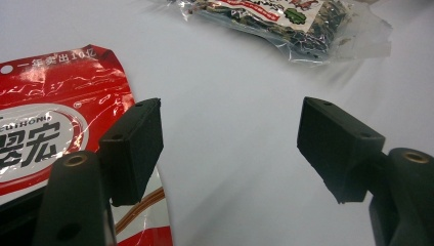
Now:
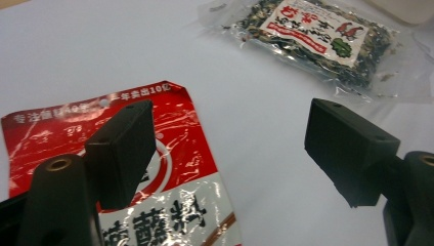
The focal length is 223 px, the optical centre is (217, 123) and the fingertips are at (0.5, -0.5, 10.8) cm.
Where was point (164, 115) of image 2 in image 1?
[86, 84]
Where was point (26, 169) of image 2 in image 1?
out of view
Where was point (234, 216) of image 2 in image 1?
[163, 192]
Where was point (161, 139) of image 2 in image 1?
[78, 109]
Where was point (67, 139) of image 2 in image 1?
out of view
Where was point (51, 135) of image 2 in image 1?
out of view
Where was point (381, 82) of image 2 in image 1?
[339, 46]
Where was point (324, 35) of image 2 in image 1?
[277, 5]
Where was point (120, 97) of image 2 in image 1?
[30, 64]
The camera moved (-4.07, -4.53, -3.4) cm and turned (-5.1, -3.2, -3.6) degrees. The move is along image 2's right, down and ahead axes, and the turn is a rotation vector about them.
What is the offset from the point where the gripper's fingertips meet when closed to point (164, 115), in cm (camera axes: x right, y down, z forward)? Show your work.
Same point in image 1: (86, 84)
Lens distortion: small
Corrected for the turn = (86, 84) rotated by (5.1, 3.2, 3.6) degrees = (103, 57)
Parallax in x = 103 − 164 = -61 px
Pixels from centre = 103 − 217 = -114 px
Depth = (focal length × move right − pixels from centre × move ahead) ÷ parallax = (223 × (-4.07) − (-114) × (-3.4)) ÷ (-61) = (-907.61 − 387.6) ÷ (-61) = -1295.21 ÷ (-61) = 21.2 cm
Right of the camera = (x − centre x) × depth ÷ focal length = (164 − 217) × 21.2 ÷ 223 = -5.0 cm
Down from the camera = (y − centre y) × depth ÷ focal length = (115 − 123) × 21.2 ÷ 223 = -0.8 cm
From the fingertips = (right, down, depth) − fingertips = (-5.0, -0.8, 21.2) − (0.5, -0.5, 10.8) = (-5.5, -0.3, 10.4) cm
If I closed now, would that point be between the fingertips? no
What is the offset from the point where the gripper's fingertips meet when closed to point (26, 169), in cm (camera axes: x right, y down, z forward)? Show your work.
Same point in image 1: out of view, so can't triangulate
Depth ≈ 17.4 cm
Right of the camera ≈ -15.1 cm
Down from the camera ≈ 3.7 cm
From the fingertips = (right, down, depth) − fingertips = (-15.1, 3.7, 17.4) − (0.5, -0.5, 10.8) = (-15.6, 4.2, 6.6) cm
If I closed now, would that point be between the fingertips? no
